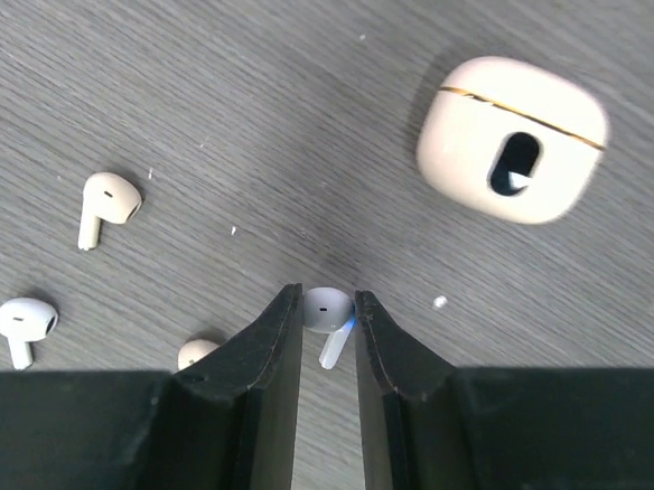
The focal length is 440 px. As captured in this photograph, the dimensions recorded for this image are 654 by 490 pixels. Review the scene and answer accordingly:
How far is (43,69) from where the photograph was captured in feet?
0.48

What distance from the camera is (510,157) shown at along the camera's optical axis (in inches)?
4.92

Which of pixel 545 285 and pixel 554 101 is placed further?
pixel 545 285

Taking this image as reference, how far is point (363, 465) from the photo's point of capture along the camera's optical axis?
2.91 inches

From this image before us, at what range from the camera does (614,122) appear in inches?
5.67

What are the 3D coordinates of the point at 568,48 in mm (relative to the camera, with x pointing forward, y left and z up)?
(139, -78, 63)

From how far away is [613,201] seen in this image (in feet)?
0.49

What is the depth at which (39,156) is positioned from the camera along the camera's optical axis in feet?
0.50

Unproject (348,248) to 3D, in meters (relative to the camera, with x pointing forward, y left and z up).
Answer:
(0.158, -0.008, -0.001)

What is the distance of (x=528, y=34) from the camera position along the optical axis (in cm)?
13.8

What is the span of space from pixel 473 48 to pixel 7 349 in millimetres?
204

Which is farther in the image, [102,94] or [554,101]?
[102,94]

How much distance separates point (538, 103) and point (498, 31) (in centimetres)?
3.3

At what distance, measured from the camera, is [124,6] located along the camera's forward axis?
5.51 inches

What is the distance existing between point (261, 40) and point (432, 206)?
7.9cm

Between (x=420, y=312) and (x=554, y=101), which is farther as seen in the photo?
(x=420, y=312)

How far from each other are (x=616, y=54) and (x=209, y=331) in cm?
17.0

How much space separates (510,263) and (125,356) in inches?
5.91

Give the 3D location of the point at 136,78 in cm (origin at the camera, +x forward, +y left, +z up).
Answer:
(14.5, 6.3, 5.5)

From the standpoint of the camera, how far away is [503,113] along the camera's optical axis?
12.2cm

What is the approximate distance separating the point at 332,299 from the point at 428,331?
49 millimetres
